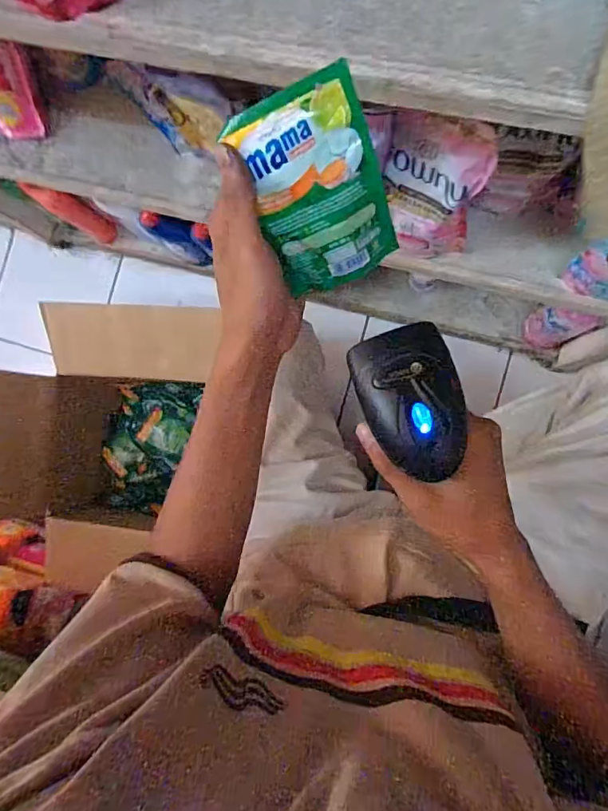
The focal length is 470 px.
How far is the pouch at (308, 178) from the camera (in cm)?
30.2
